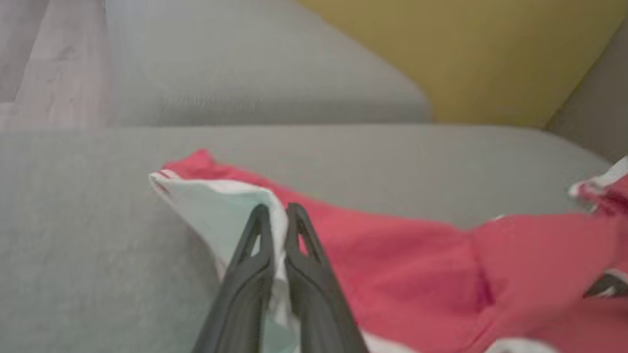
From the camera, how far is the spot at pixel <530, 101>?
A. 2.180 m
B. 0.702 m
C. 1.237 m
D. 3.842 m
B. 0.702 m
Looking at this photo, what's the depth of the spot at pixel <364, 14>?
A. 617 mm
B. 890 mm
B. 890 mm
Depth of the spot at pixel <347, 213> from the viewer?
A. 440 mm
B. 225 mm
B. 225 mm
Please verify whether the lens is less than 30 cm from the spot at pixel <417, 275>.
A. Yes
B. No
A. Yes
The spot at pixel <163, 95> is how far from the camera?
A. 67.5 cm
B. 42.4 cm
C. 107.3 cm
B. 42.4 cm
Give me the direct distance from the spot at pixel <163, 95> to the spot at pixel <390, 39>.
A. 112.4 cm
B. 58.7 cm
B. 58.7 cm
